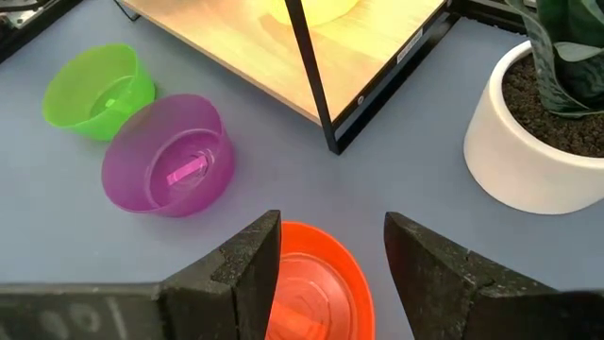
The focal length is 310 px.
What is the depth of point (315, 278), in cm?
21.7
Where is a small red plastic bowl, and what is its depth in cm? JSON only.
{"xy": [322, 311], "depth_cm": 20.9}
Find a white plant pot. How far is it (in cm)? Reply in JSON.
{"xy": [545, 180], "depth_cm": 18.0}
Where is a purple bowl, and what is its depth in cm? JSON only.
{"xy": [168, 163], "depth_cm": 30.9}
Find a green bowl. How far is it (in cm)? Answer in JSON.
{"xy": [101, 88], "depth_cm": 37.8}
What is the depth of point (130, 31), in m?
0.44
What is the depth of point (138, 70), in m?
0.32
